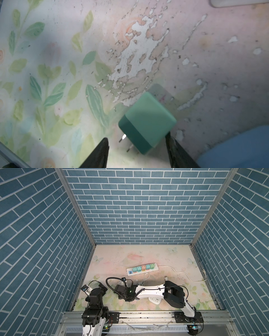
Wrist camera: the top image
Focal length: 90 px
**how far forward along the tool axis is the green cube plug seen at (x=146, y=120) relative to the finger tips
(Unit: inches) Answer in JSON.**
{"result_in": 0.2}

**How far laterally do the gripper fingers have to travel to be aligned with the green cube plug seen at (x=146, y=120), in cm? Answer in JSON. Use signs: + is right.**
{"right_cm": 1.1}

